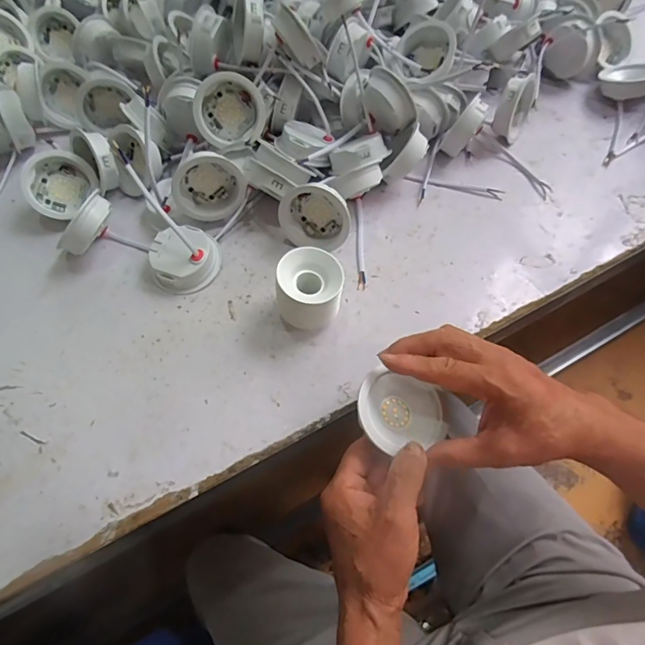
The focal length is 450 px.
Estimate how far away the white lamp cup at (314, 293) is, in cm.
40.1
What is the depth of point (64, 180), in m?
0.471
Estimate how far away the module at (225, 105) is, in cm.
47.6
